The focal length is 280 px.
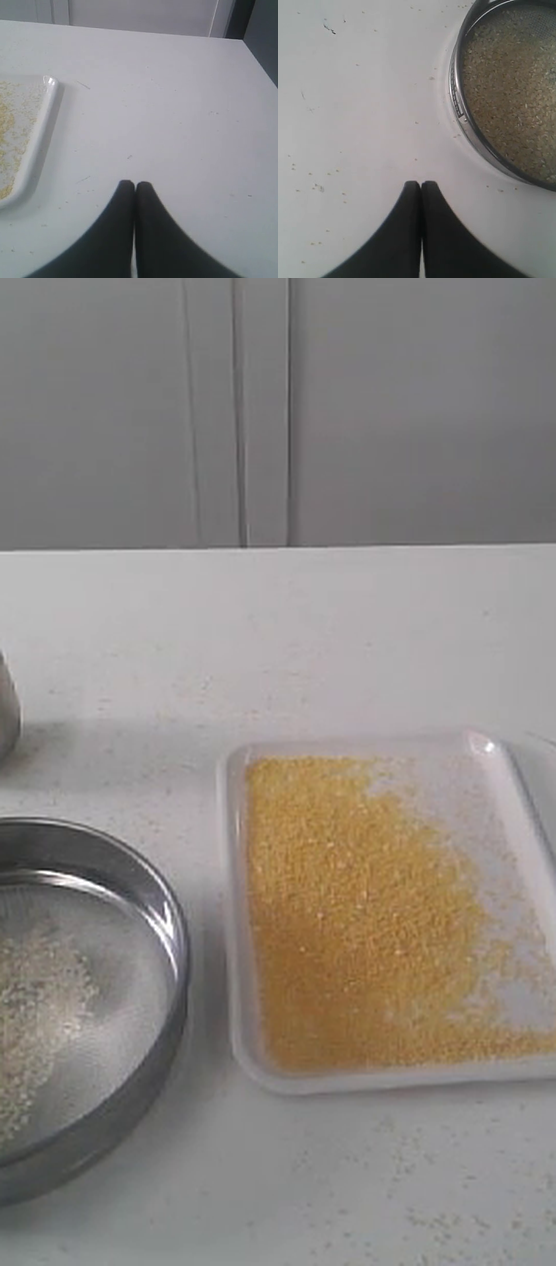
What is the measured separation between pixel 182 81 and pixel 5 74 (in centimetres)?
29.3

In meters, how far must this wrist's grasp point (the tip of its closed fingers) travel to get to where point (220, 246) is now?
0.173

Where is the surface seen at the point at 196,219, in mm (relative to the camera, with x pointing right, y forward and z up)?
(55, 281, -78)

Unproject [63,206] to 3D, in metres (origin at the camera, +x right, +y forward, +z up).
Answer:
(-0.073, 0.280, -0.066)

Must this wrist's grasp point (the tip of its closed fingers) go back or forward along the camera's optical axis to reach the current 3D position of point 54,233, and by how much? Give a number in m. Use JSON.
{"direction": "forward", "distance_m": 0.137}

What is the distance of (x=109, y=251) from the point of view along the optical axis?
6.9cm

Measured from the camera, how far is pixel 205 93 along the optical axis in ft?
1.520

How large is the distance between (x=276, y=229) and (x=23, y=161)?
26.8 cm

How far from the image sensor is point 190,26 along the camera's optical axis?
0.783 metres

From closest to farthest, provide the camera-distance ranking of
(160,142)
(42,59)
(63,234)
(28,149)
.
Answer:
(63,234) < (28,149) < (160,142) < (42,59)

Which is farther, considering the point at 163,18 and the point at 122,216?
the point at 163,18

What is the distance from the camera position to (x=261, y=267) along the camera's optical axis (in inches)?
9.86

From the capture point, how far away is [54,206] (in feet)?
0.917

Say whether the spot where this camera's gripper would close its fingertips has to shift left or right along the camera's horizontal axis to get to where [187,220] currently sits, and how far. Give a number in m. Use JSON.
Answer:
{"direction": "right", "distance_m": 0.048}

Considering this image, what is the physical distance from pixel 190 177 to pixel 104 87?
21.7cm

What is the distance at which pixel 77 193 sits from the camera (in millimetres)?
293

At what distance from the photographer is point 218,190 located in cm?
31.0

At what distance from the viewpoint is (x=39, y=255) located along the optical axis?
0.796 feet

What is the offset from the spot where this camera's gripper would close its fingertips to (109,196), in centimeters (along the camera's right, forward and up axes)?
(-2.8, 17.2, -3.2)

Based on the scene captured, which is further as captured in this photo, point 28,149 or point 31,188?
point 28,149

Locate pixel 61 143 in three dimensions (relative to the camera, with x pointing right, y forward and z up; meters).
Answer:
(-0.095, 0.348, -0.005)

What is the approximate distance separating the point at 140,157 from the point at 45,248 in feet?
0.469

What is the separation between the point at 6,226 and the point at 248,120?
1.096ft

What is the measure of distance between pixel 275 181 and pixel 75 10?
654mm

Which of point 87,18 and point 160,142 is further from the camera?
point 87,18

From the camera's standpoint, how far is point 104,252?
6.9cm

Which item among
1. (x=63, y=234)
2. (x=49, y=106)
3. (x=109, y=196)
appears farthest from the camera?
(x=49, y=106)
